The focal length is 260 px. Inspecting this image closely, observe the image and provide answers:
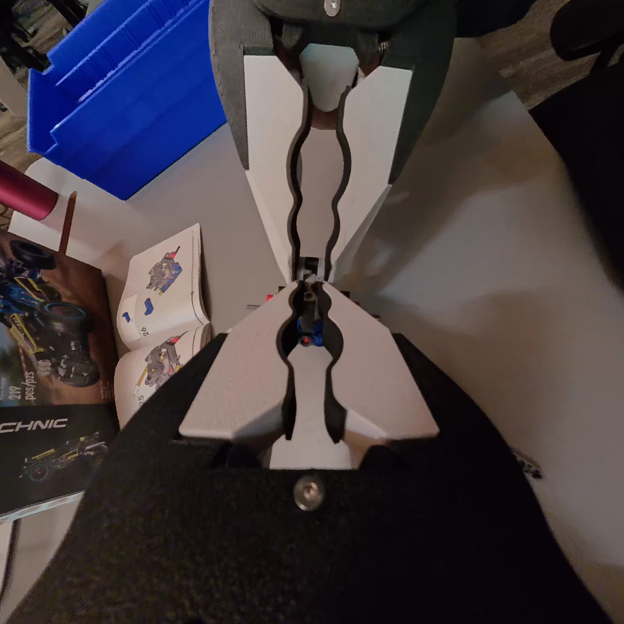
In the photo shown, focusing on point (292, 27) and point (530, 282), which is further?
point (530, 282)

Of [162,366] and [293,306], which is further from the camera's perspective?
[162,366]

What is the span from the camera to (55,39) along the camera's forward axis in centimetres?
279.7

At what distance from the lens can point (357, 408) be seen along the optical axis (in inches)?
2.76

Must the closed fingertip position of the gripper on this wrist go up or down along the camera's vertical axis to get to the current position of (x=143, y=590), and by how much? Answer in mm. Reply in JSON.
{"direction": "down", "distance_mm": 56}

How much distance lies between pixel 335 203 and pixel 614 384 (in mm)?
195

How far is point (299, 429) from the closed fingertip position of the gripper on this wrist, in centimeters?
12.1

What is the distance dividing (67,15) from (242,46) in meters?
4.05

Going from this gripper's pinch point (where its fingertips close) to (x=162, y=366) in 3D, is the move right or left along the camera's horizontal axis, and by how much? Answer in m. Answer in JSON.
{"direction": "left", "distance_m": 0.141}

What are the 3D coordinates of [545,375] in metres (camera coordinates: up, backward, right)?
(-0.041, -0.167, 0.149)

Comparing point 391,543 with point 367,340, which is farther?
point 367,340

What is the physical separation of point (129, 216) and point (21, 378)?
0.814ft

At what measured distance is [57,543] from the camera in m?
0.25

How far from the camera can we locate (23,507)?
176mm

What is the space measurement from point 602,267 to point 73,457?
0.41 metres

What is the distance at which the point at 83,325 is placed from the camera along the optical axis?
276 millimetres

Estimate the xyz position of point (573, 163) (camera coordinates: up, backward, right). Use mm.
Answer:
(109, -191, 191)

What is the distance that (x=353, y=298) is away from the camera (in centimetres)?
22.5

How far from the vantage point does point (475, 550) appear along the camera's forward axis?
4.3 centimetres

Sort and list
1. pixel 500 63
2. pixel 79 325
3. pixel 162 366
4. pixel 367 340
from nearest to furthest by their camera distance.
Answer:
pixel 367 340, pixel 162 366, pixel 79 325, pixel 500 63

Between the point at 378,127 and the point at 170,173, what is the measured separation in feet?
1.19

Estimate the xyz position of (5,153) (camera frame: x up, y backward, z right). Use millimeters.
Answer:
(1590, -2622, -3068)

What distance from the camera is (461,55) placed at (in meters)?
0.26

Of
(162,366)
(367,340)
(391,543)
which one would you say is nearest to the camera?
(391,543)

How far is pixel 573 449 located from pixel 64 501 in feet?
1.17

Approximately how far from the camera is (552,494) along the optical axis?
150mm

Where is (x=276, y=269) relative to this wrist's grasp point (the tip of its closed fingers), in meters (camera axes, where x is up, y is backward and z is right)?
(0.027, -0.107, -0.035)
